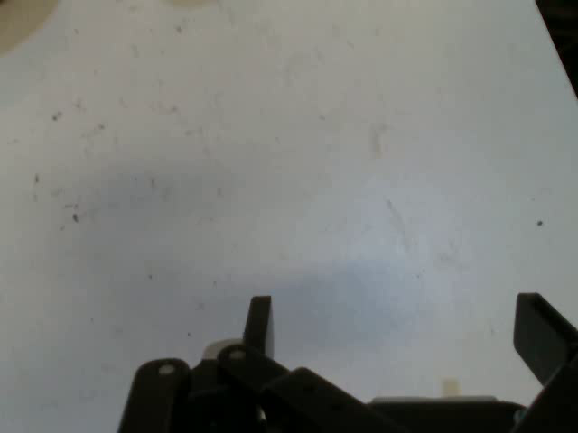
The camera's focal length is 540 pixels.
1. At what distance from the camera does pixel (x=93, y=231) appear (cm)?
about 31.6 centimeters
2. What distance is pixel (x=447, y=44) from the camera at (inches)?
about 12.8 inches
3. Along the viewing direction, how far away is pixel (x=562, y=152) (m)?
about 0.299 meters
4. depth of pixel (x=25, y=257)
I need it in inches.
about 12.4 inches
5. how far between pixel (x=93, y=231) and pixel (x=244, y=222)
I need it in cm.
about 8.8 centimeters
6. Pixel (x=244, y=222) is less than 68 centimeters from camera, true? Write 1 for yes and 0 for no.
1
